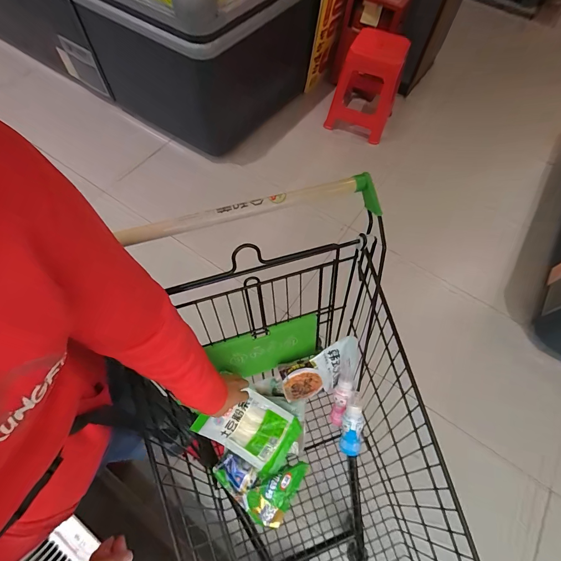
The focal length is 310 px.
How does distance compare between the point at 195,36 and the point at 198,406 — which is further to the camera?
the point at 195,36

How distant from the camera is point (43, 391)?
0.234 meters

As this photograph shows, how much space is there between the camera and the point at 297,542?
0.709 metres

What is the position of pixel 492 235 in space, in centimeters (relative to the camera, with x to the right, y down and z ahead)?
(112.3, -23.6, 165.4)

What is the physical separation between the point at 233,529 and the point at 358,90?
231.4 centimetres

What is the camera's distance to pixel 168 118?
1.747 m

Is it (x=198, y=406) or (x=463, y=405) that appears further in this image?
(x=463, y=405)

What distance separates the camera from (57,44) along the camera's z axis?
5.777 feet

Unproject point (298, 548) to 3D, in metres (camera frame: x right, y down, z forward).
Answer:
(0.041, 0.603, 0.703)

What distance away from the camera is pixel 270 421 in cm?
77.6

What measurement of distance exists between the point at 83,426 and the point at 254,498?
0.522 meters

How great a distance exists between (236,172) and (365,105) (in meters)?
0.961

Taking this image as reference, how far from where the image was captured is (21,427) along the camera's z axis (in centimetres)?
22.7

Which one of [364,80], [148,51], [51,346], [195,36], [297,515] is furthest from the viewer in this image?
[364,80]

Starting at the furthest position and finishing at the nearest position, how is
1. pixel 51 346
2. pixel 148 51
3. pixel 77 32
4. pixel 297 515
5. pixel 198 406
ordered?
pixel 77 32, pixel 148 51, pixel 297 515, pixel 198 406, pixel 51 346

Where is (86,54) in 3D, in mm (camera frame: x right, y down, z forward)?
(-1036, -1208, 1671)

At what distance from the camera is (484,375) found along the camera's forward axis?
5.296 feet

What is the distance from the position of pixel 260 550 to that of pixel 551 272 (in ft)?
5.223

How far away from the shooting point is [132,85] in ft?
5.478

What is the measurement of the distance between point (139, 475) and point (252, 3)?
6.261ft

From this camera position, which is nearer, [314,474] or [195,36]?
[314,474]

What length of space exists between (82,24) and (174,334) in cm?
186.1

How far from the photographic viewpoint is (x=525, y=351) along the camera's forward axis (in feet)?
4.788
